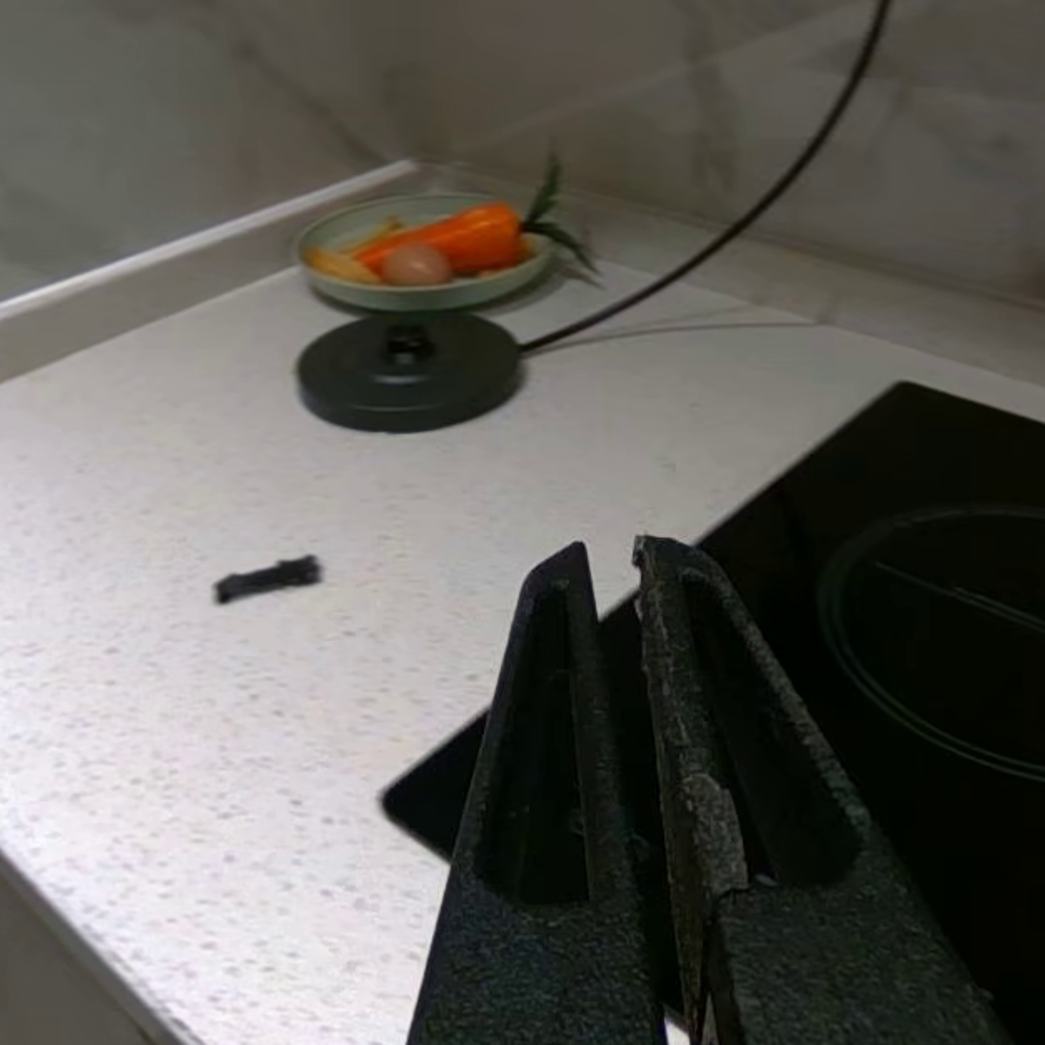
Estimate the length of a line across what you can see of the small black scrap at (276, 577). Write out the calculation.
Real size ≈ 5.0 cm
Edges: (215, 591), (320, 568)
Apparent size = √((320 - 215)² + (591 - 568)²) = 107 px
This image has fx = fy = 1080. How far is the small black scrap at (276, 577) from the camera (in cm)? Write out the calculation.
Depth = focal length · real size / apparent size = 1080 · 5.0 / 107 = 50.5 cm
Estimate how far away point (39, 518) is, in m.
0.57
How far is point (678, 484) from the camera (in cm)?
57.4
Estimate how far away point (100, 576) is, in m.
0.53
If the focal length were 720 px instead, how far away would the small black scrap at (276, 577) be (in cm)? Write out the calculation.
Depth = focal length · real size / apparent size = 720 · 5.0 / 107 = 33.6 cm
